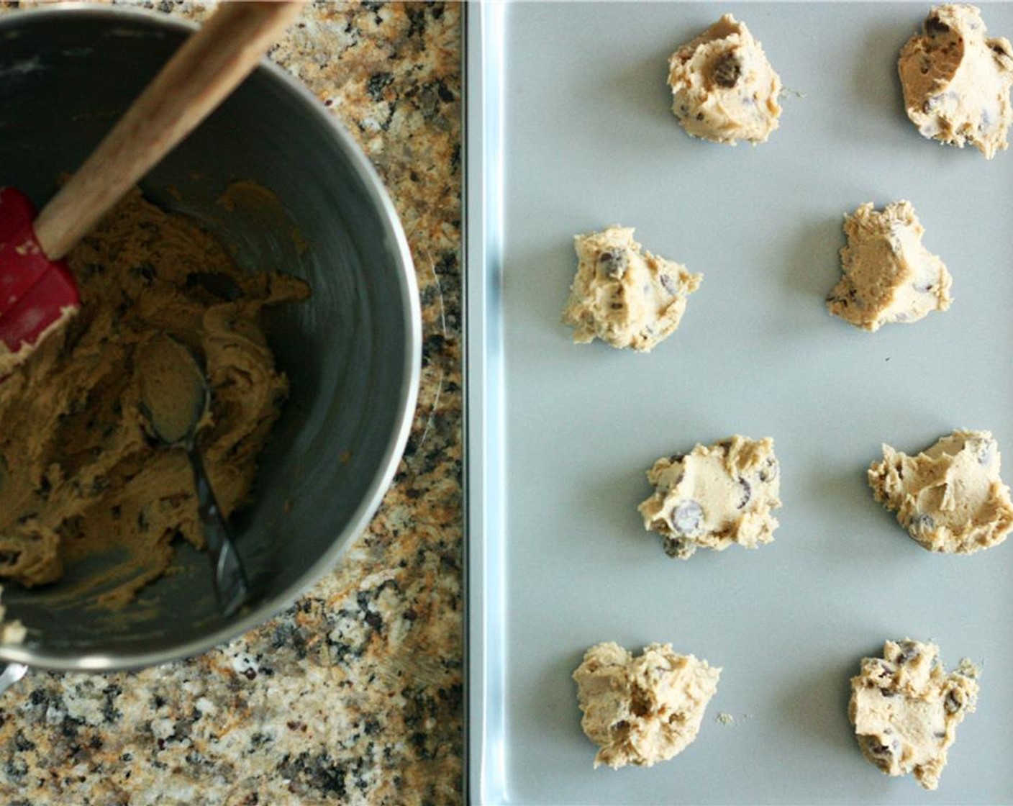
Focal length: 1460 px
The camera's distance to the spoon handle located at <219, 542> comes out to 71.4 cm.
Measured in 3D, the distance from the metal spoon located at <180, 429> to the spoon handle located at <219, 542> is 6.4 cm.
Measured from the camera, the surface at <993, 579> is 83.2 cm away.
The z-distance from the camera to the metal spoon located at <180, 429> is 73.6 cm.
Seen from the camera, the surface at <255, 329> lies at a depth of 74.5 cm.
